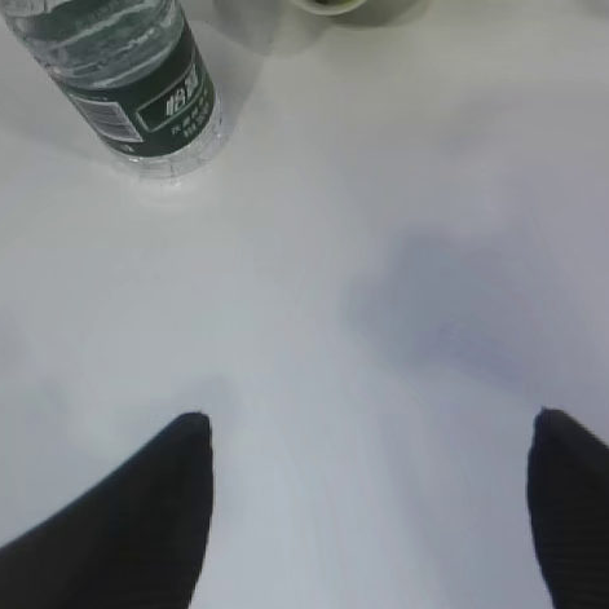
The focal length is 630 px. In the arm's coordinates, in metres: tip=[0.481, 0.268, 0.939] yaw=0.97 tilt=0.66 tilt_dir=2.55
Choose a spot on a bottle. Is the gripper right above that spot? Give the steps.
Bottle: at (122, 58)
Going straight down, the gripper lands at: (368, 471)
Offset right in the picture: about -0.089 m
Offset up in the picture: about 0.141 m
Picture right, in the arm's axes = (cos(yaw), sin(yaw)) = (cos(0.97), sin(0.97)) = (0.565, 0.825)
Picture up, in the arm's axes = (-sin(yaw), cos(yaw)) = (-0.825, 0.565)
Move = offset right * picture right + offset up * picture up = -0.089 * (0.565, 0.825) + 0.141 * (-0.825, 0.565) = (-0.167, 0.006) m
Target = tip + move = (0.481, 0.268) + (-0.167, 0.006) = (0.314, 0.274) m
Length of the move = sqrt((-0.167)^2 + 0.006^2) = 0.167 m
Lined up (within 0.02 m)? 0.167 >= 0.02, so no
